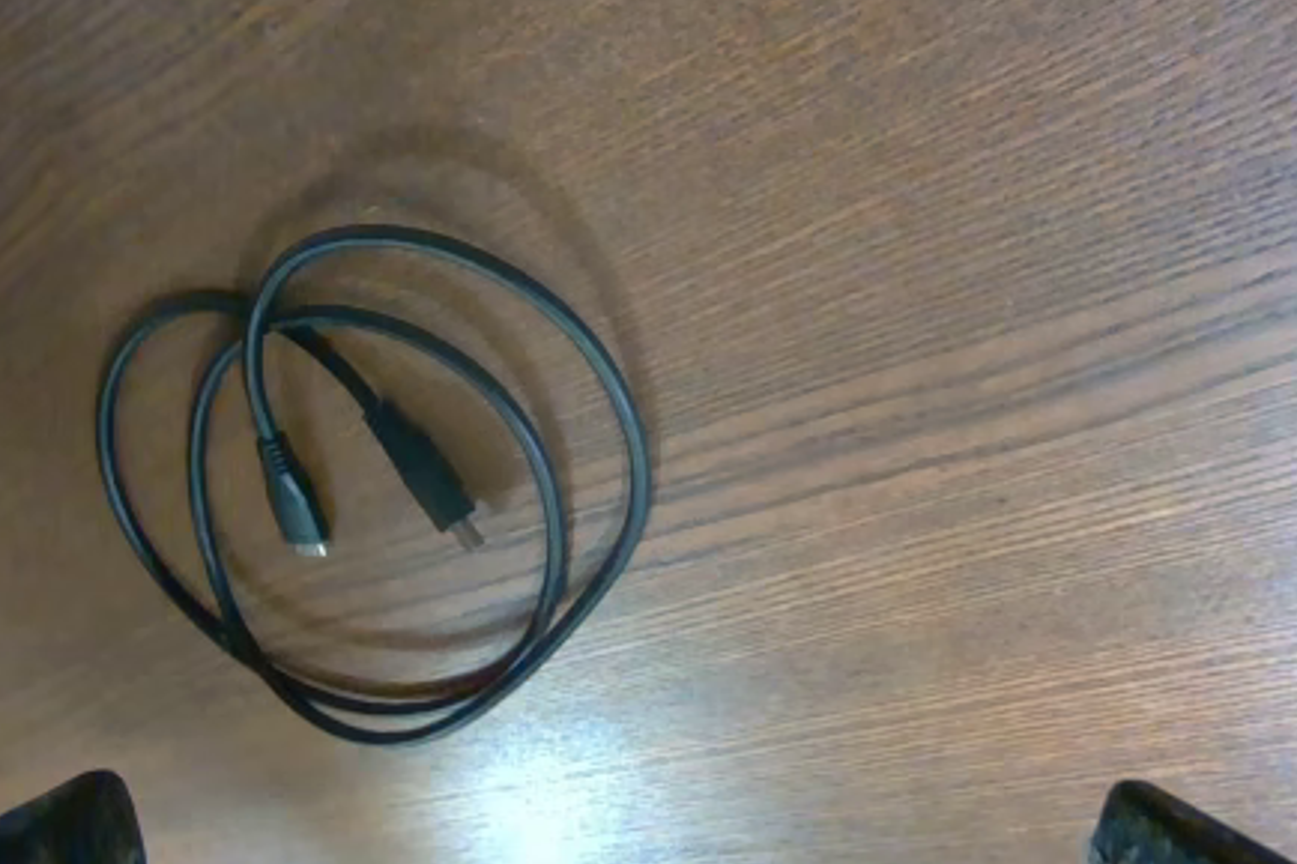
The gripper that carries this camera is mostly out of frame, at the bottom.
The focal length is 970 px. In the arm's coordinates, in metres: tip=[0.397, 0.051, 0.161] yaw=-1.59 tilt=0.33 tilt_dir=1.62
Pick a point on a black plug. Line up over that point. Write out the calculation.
Black plug: pixel (419, 461)
Where the gripper would land: (841, 350)
Offset right in the picture ~ -0.116 m
Offset up in the picture ~ -0.044 m
Picture right, in the arm's axes = (cos(yaw), sin(yaw)) = (cos(-1.59), sin(-1.59)) = (-0.019, -1.000)
Picture up, in the arm's axes = (-sin(yaw), cos(yaw)) = (1.000, -0.019)
Move = offset right * picture right + offset up * picture up = -0.116 * (-0.019, -1.000) + (-0.044) * (1.000, -0.019) = (-0.042, 0.117) m
Goal = tip + move = (0.397, 0.051) + (-0.042, 0.117) = (0.355, 0.168) m
Distance to move = sqrt((-0.042)**2 + 0.117**2) = 0.124 m
Lined up already (within 0.02 m)? 0.124 >= 0.02, so no
